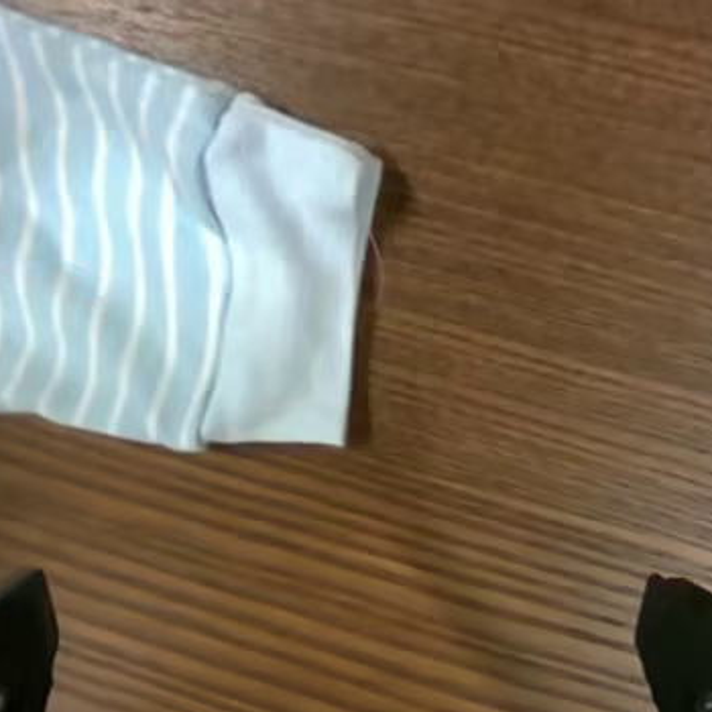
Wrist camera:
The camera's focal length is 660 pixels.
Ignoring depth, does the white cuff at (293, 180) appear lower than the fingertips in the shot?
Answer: No
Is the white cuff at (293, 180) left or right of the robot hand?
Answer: Left
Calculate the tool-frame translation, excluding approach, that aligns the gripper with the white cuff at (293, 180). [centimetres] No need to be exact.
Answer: 1 cm to the left and 5 cm up
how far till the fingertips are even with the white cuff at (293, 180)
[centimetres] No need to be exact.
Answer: 7 cm
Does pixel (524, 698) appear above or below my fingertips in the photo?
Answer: Below
